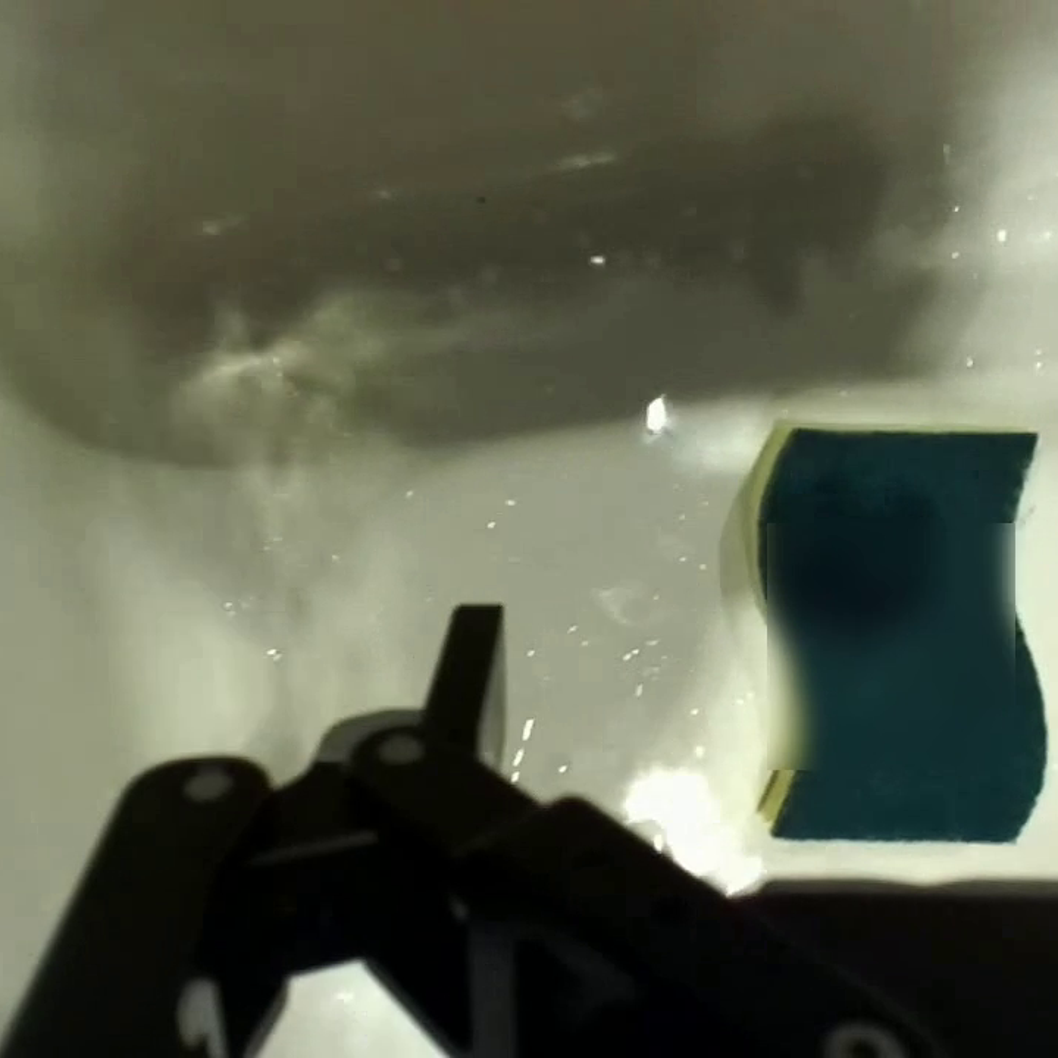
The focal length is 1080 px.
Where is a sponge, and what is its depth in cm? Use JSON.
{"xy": [882, 504], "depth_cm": 30.3}
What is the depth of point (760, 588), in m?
0.31
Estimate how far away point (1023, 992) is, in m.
0.08
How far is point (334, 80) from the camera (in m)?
0.27
